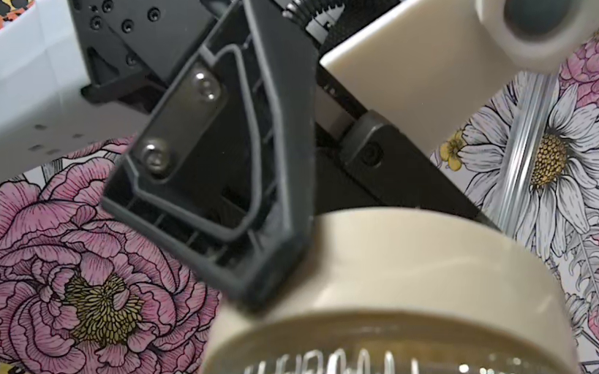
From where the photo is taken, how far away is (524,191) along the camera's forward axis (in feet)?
2.68

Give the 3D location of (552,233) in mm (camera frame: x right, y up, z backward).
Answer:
(412, -70, -735)

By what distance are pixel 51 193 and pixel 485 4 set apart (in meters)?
0.63

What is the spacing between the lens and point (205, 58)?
0.14m

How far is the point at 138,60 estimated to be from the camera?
10.50 inches

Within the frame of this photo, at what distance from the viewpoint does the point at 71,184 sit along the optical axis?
676 mm

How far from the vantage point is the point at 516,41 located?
160mm

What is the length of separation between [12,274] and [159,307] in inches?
6.59

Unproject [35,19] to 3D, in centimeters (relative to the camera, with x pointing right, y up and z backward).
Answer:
(-13.0, 7.8, -29.4)

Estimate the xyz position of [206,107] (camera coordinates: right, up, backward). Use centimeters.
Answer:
(-2.4, 1.9, -14.5)

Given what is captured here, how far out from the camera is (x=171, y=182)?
0.14 meters

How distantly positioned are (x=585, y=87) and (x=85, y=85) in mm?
757

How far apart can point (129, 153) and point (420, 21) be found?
0.325 ft

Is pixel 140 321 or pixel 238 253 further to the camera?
pixel 140 321

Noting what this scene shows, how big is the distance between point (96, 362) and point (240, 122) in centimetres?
63.7

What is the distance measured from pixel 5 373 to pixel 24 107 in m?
0.49

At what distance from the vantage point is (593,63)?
2.478 ft

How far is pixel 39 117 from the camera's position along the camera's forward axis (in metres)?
0.29

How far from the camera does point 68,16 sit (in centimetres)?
28.6
